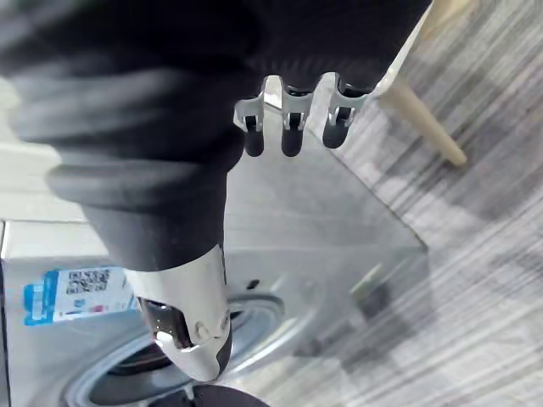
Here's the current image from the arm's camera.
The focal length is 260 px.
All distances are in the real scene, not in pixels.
[INFO] measured distance pixel <410, 115> to pixel <512, 334>: 43.8 cm.
[INFO] pixel <473, 266> depth (from camera): 49.4 cm.
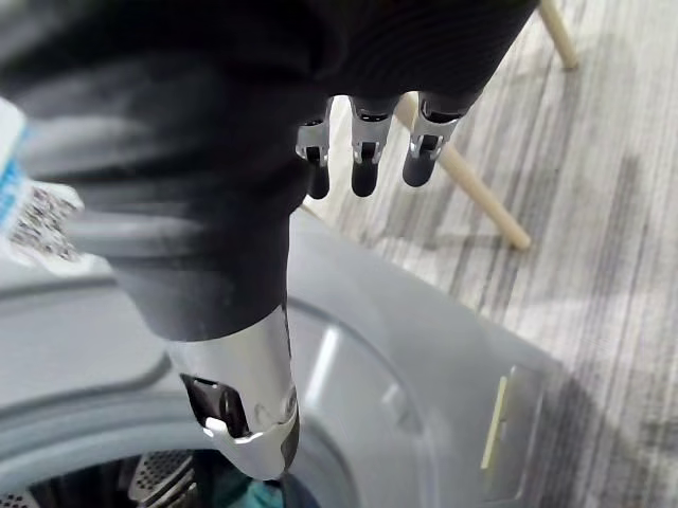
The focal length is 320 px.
[INFO] measured distance pixel <555, 436> to pixel <116, 349>: 48.4 cm.
[INFO] pixel <378, 216> depth (from camera): 80.9 cm.
